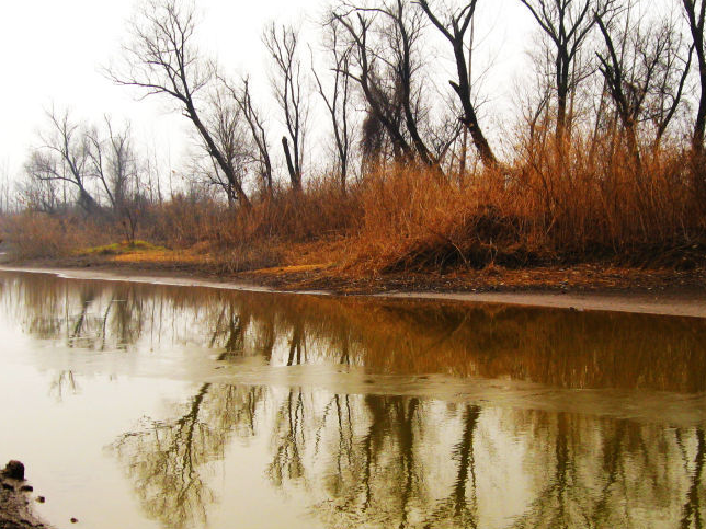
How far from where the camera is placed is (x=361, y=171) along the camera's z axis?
30.2 m

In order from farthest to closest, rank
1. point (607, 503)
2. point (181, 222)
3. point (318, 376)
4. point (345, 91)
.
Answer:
point (345, 91)
point (181, 222)
point (318, 376)
point (607, 503)

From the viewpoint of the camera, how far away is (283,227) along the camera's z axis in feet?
96.2

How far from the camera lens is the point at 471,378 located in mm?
7753

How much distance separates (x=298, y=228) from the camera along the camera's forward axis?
2863 cm

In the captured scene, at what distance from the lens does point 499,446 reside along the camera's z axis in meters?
5.35

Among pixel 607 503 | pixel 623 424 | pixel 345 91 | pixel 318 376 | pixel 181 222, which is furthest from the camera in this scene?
pixel 345 91

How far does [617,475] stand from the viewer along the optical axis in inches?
180

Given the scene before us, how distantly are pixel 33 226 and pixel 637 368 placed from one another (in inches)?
1523

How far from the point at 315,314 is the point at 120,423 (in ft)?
26.4

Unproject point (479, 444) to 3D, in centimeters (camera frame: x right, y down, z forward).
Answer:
(97, 138, 543)

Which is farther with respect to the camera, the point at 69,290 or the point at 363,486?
the point at 69,290

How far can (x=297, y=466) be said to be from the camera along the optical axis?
5.15 metres

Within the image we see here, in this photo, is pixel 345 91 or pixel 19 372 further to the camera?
pixel 345 91

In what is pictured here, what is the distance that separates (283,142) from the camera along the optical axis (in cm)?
4402

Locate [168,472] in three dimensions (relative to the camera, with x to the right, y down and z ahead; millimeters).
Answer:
(-1292, 1467, 5113)

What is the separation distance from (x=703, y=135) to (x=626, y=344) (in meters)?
10.5

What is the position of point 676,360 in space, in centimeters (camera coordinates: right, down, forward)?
(383, 114, 824)

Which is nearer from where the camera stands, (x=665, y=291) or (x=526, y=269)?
(x=665, y=291)

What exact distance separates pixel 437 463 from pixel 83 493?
236cm

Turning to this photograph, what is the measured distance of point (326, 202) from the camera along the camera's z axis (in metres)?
28.9

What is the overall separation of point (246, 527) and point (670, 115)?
2856 cm

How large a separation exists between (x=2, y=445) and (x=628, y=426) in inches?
197
